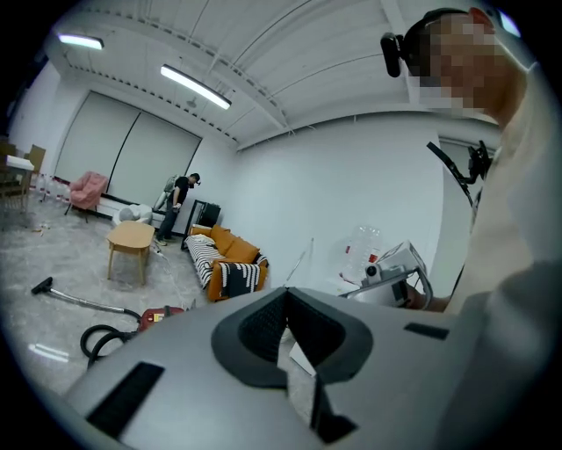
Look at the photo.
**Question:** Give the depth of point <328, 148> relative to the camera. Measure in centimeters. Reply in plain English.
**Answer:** Point <328, 148> lies at roughly 151.3 cm from the camera.

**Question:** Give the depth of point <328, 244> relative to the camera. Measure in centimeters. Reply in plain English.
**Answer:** Point <328, 244> lies at roughly 127.5 cm from the camera.

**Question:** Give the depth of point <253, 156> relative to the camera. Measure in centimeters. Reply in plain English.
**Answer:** Point <253, 156> lies at roughly 274.1 cm from the camera.

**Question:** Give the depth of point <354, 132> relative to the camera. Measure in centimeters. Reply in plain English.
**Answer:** Point <354, 132> lies at roughly 131.8 cm from the camera.

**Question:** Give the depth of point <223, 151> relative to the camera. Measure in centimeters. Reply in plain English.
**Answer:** Point <223, 151> lies at roughly 309.3 cm from the camera.

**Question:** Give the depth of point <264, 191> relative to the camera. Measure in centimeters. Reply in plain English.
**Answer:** Point <264, 191> lies at roughly 214.0 cm from the camera.

